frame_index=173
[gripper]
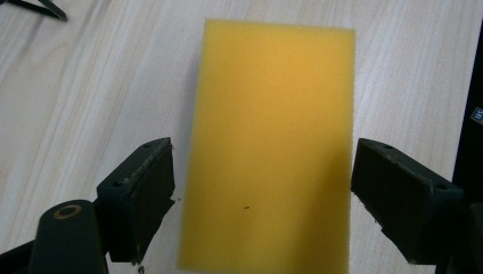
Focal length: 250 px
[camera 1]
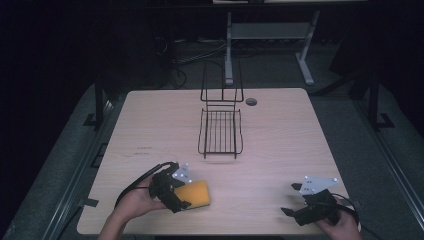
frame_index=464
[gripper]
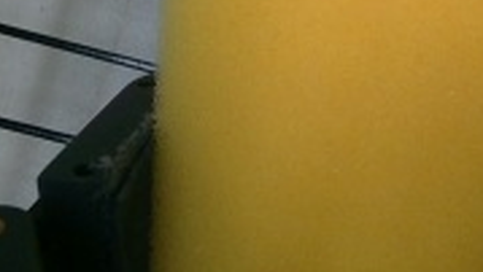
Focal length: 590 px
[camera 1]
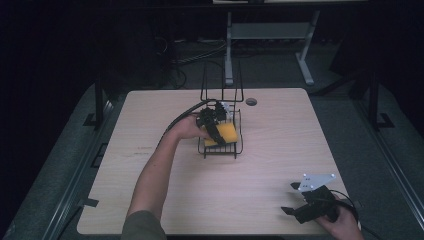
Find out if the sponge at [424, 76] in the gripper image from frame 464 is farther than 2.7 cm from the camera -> Yes.
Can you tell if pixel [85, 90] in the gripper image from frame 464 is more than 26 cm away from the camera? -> No.
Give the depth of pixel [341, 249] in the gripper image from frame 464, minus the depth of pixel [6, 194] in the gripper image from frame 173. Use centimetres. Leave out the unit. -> -6.8
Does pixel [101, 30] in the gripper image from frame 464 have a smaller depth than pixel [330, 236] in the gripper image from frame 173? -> No.
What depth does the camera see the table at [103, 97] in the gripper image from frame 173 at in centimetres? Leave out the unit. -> 14.4
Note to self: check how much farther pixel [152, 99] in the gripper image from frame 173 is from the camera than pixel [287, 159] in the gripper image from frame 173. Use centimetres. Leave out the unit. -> 4.0
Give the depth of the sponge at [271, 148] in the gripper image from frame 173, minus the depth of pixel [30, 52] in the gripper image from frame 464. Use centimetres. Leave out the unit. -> -4.8
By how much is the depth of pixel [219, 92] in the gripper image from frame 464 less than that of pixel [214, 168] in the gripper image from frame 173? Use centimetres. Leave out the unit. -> 3.4
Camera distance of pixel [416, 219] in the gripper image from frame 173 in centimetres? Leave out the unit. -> 6.8
